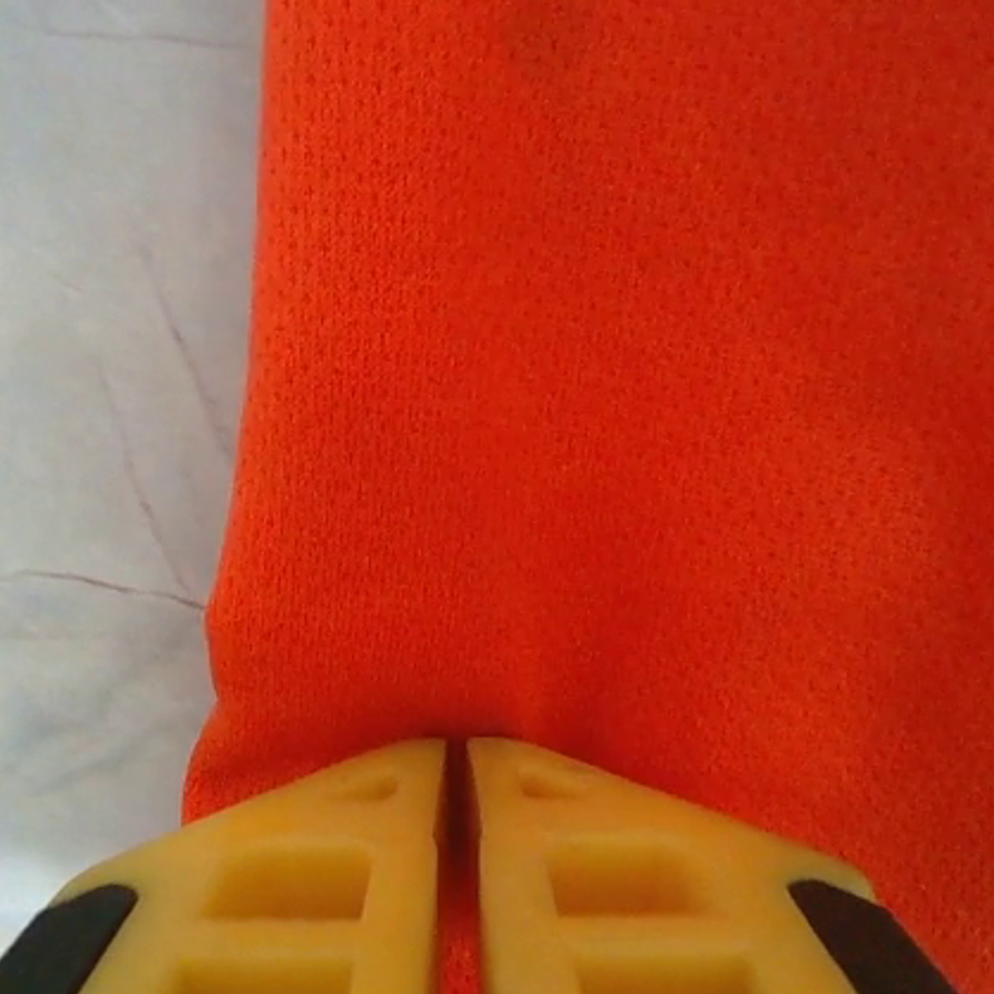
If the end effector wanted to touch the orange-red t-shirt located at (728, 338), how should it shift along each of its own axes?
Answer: Right 2.3 centimeters, up 4.4 centimeters and forward 0.8 centimeters.
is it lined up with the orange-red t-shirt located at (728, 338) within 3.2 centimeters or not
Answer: No.
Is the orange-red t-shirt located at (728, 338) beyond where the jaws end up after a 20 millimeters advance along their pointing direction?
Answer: No.
